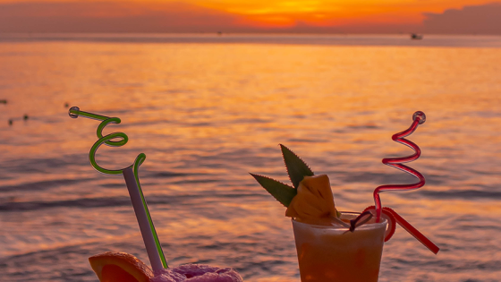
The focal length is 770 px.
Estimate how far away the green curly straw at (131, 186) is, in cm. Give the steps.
Opposite edges: (74, 106), (168, 267)
True size ≈ 13.3 cm
Apparent size = √((168 - 74)² + (267 - 106)²) = 186 px
Distance from the camera = focal length · true size / apparent size = 770 · 13.3 / 186 = 55.1 cm
